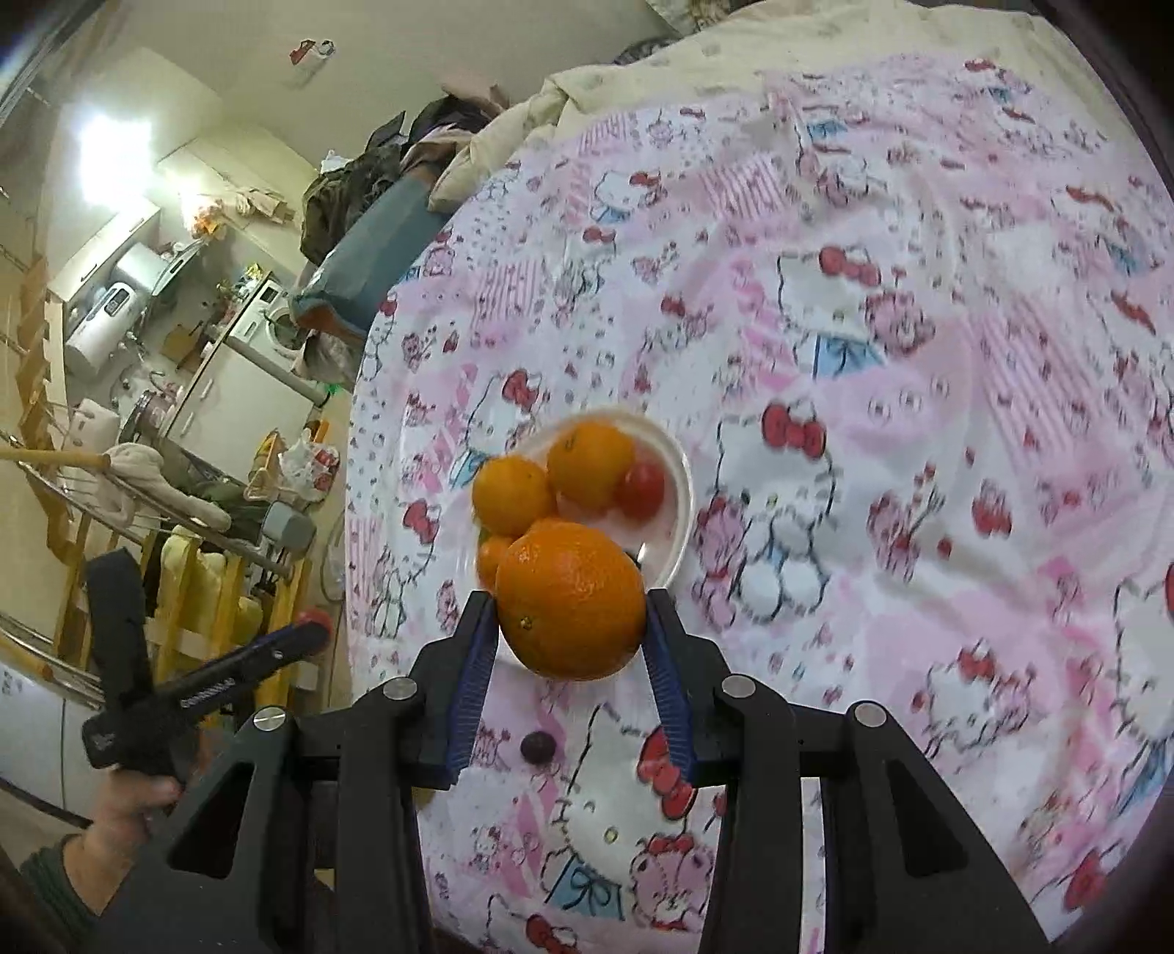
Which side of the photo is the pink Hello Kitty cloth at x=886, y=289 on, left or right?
right
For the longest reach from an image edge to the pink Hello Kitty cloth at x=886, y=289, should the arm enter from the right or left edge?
left
